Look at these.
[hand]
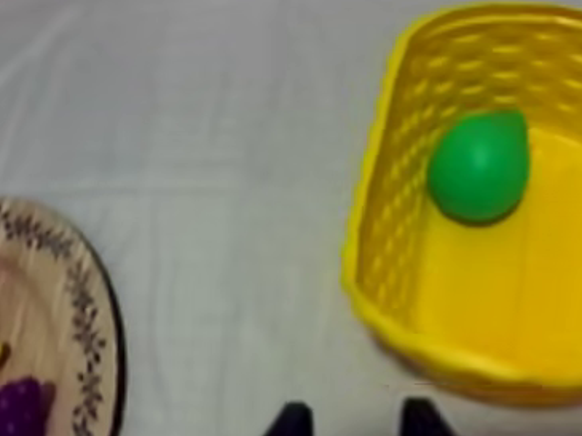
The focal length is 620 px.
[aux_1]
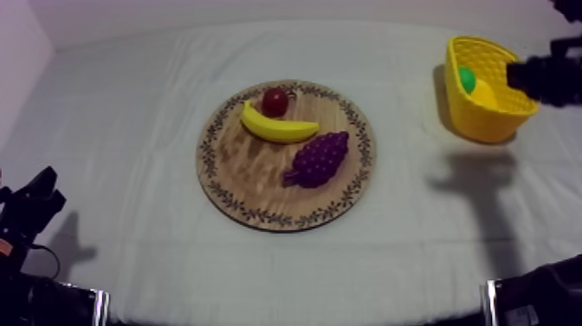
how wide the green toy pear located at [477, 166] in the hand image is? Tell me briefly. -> Around 2.4 in, I'd say.
